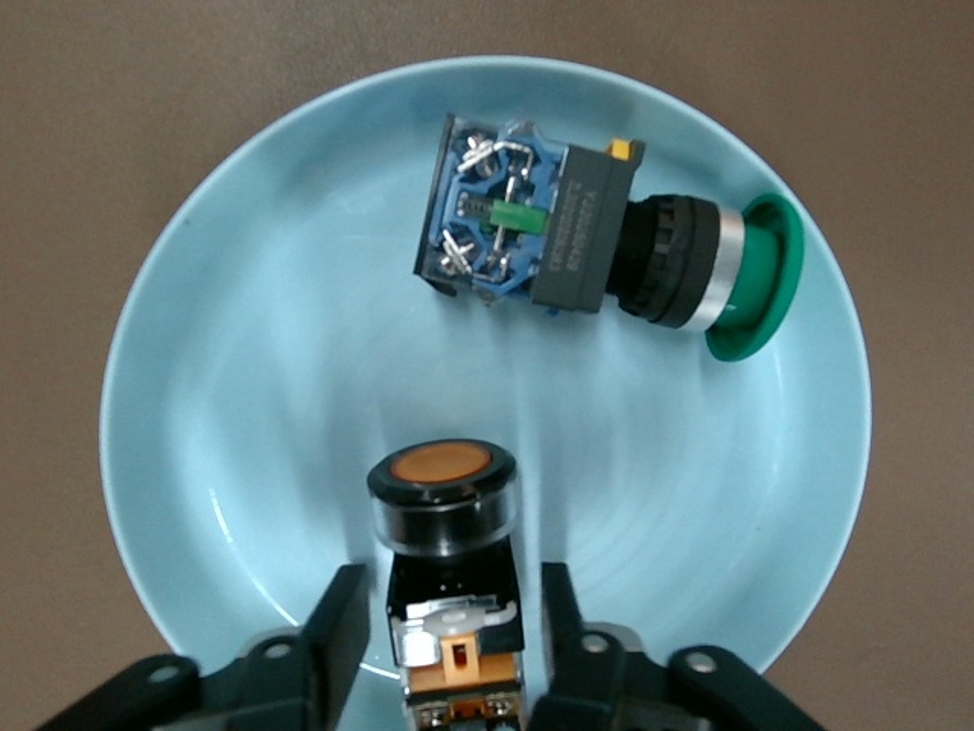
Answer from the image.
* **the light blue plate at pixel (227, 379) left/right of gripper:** left
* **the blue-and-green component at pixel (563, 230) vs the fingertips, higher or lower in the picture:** higher
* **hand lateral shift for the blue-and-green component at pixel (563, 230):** 2.5cm to the right
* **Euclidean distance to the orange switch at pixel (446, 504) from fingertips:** 4.9cm
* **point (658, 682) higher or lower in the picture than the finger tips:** lower
